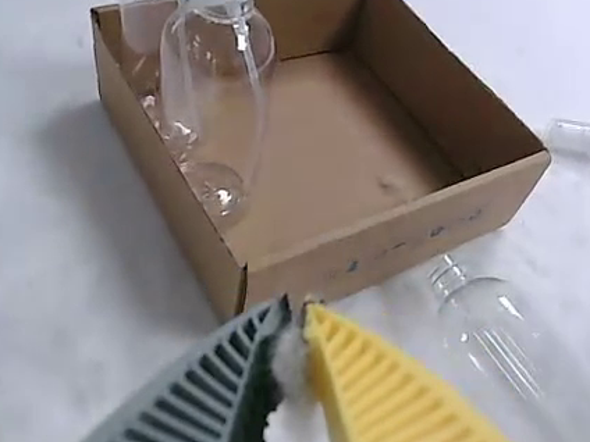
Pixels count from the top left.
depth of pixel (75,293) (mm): 274
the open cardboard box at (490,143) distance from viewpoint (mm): 315
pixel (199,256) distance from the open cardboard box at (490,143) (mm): 158
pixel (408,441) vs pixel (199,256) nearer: pixel (408,441)
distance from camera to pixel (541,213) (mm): 339
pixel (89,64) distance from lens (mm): 362
